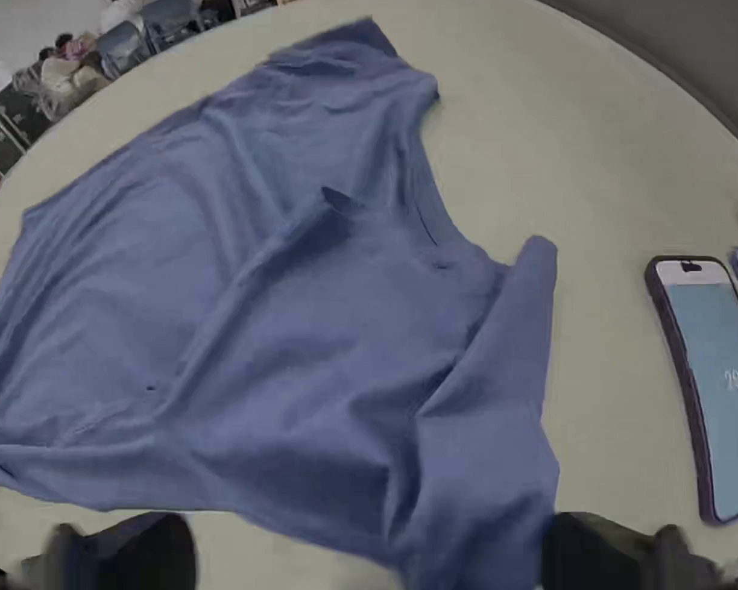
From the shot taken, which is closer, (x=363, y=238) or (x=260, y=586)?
(x=260, y=586)

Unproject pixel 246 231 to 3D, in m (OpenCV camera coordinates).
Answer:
(-0.085, -0.047, 0.232)

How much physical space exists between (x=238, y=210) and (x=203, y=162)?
0.108 metres

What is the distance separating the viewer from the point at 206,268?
22.7cm

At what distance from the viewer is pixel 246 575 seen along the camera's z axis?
0.420 ft

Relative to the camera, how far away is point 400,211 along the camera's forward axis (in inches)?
8.56

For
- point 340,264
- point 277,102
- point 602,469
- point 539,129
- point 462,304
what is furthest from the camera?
point 277,102

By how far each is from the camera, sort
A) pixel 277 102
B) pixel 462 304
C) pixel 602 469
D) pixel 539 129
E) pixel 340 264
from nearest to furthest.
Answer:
1. pixel 602 469
2. pixel 462 304
3. pixel 340 264
4. pixel 539 129
5. pixel 277 102

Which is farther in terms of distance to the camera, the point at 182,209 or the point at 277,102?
the point at 277,102

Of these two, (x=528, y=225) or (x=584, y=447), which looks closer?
(x=584, y=447)

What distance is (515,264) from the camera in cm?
18.1

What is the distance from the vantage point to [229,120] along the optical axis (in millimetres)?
331

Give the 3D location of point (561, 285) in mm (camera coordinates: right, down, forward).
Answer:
(107, -9, 174)

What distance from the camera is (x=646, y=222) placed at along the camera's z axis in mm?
190

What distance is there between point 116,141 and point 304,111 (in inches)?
15.19

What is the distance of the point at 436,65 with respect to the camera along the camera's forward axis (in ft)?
1.130

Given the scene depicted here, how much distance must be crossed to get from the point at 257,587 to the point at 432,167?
284 millimetres

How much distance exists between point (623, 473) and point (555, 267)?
0.375 ft

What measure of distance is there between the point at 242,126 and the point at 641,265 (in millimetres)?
365

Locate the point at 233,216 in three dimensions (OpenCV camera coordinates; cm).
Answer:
(-10.0, -6.1, 24.3)

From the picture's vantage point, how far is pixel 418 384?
0.491ft

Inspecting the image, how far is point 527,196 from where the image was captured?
212 millimetres

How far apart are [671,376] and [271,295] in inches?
9.08
